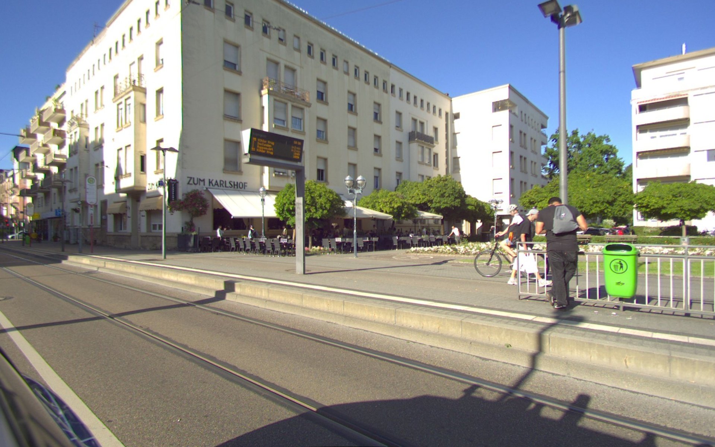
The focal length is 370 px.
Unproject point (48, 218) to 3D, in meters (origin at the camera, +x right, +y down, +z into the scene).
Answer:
(-38.10, -0.47, 46.61)

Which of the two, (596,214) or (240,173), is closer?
(240,173)

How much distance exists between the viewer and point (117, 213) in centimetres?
2840

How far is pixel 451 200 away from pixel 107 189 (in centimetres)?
2972

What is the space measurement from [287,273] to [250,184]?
1749cm

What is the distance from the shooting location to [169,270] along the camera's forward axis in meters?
11.0

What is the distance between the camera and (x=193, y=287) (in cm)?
889

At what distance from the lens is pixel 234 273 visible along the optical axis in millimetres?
10019

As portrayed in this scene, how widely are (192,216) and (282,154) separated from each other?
622 inches

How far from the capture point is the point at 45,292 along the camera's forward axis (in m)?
9.18

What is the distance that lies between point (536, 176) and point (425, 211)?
2624cm

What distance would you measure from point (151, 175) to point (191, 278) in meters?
19.7

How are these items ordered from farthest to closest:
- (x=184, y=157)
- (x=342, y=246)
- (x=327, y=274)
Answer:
1. (x=184, y=157)
2. (x=342, y=246)
3. (x=327, y=274)

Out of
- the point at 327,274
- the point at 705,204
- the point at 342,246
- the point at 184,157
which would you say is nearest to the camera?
the point at 327,274

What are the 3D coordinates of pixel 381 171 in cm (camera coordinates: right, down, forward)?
(307, -509, 3819)

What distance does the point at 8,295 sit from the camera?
8776 millimetres

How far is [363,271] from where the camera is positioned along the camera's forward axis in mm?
11310

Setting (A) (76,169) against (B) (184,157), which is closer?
(B) (184,157)

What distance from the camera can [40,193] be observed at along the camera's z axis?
50812mm

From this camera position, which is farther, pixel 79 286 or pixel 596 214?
pixel 596 214

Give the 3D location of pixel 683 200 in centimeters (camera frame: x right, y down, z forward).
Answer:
(2263, -144, 2540)

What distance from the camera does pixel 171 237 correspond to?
23.2 metres

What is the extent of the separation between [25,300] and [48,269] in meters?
8.39
